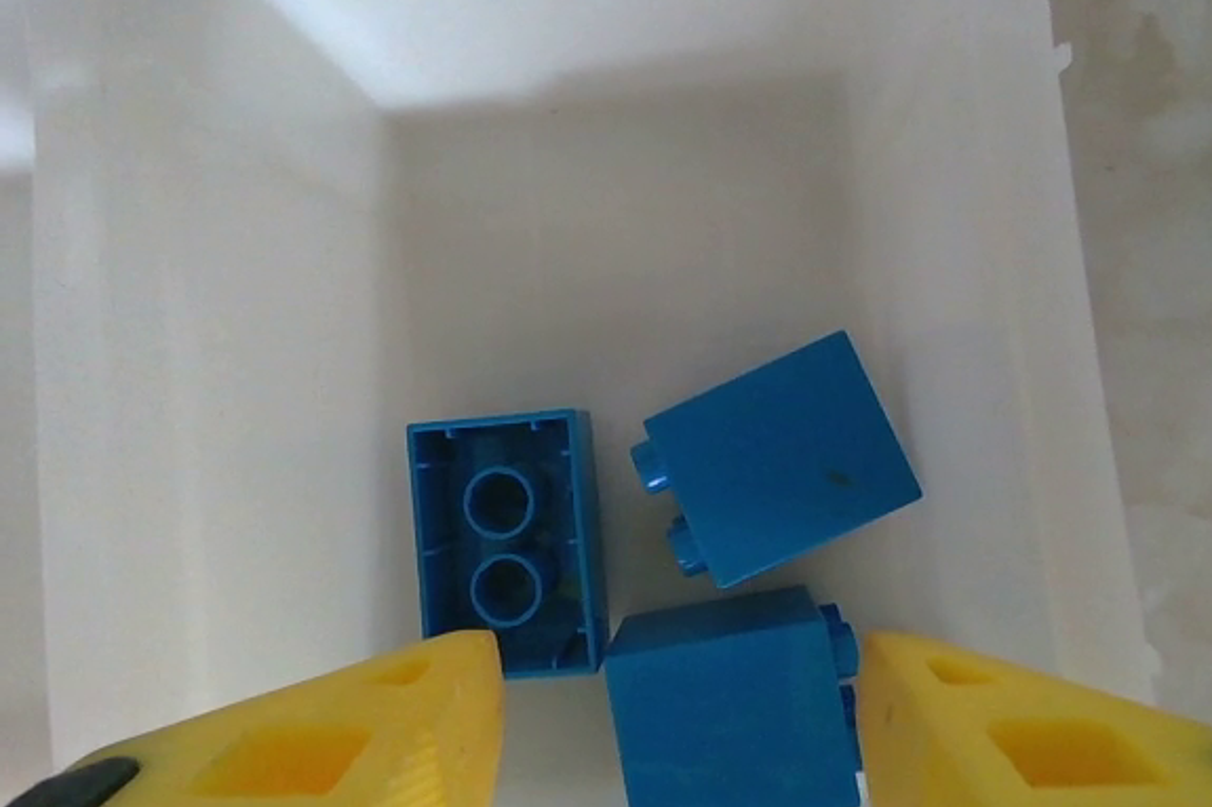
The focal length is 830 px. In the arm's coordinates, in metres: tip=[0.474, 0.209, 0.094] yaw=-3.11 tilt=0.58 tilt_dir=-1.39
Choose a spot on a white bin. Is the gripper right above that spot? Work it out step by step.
White bin: pixel (424, 131)
Spot straight below the gripper: (710, 583)
Error right in the picture ≈ -0.061 m
Error up in the picture ≈ 0.095 m
Picture right, in the arm's axes = (cos(yaw), sin(yaw)) = (cos(-3.11), sin(-3.11)) = (-1.000, -0.032)
Picture up, in the arm's axes = (-sin(yaw), cos(yaw)) = (0.032, -1.000)
Move = error right × picture right + error up × picture up = -0.061 × (-1.000, -0.032) + 0.095 × (0.032, -1.000) = (0.064, -0.093) m
New position = tip + move = (0.474, 0.209) + (0.064, -0.093) = (0.538, 0.116) m
Distance to move = √(0.064² + (-0.093)²) = 0.113 m
Lined up (within 0.02 m)? 0.113 ≥ 0.02, so no
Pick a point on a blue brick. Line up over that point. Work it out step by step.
Blue brick: pixel (502, 487)
Spot straight below the gripper: (710, 583)
Error right in the picture ≈ -0.038 m
Error up in the picture ≈ 0.019 m
Picture right, in the arm's axes = (cos(yaw), sin(yaw)) = (cos(-3.11), sin(-3.11)) = (-1.000, -0.032)
Picture up, in the arm's axes = (-sin(yaw), cos(yaw)) = (0.032, -1.000)
Move = error right × picture right + error up × picture up = -0.038 × (-1.000, -0.032) + 0.019 × (0.032, -1.000) = (0.039, -0.018) m
New position = tip + move = (0.474, 0.209) + (0.039, -0.018) = (0.513, 0.191) m
Distance to move = √(0.039² + (-0.018)²) = 0.043 m
Lined up already (within 0.02 m)? 0.043 ≥ 0.02, so no
